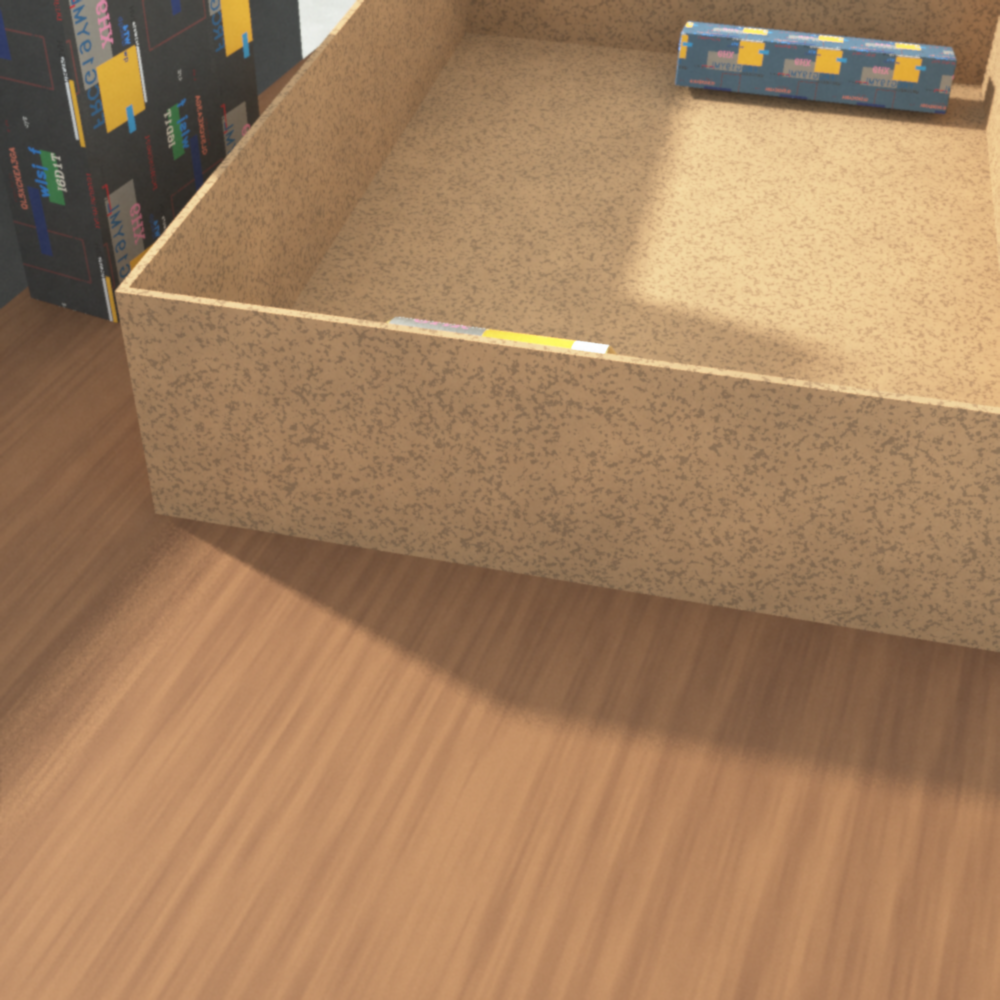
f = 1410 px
The spot at column 561, row 47 — depth, in centimeters?

It's roughly 108.5cm from the lens.

What depth does the camera see the box at pixel column 816, row 67 at, in centimeters?

I'd say 98.7cm.

Determine whether the spot at column 988, row 634 or the spot at column 902, row 13 is closer to the camera.

The spot at column 988, row 634 is closer to the camera.

What's the distance from my viewpoint to the spot at column 757, row 361, in centimeters?

It's about 75.9cm away.

What's the camera depth reading for the spot at column 649, row 217, in centimeters?

I'd say 87.9cm.

